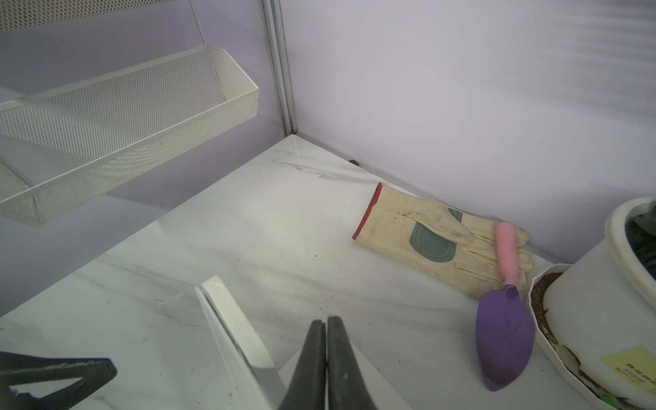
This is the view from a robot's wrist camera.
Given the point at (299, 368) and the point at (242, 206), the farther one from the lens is the point at (242, 206).
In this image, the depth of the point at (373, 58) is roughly 0.402 m.
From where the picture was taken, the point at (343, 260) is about 0.368 m away.
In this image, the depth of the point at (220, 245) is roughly 0.403 m.
